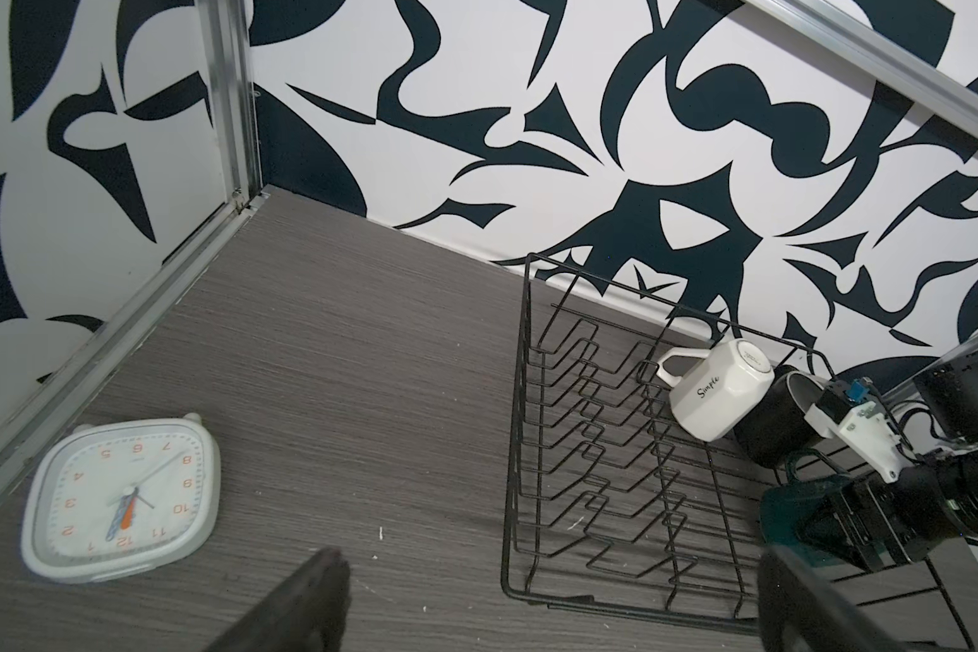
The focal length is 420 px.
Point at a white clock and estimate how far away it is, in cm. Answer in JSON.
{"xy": [126, 487], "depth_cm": 28.9}
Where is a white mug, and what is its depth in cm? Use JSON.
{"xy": [719, 390], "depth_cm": 49.1}
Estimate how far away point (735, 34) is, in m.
0.469
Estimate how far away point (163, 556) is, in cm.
28.2
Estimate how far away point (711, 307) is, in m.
0.733
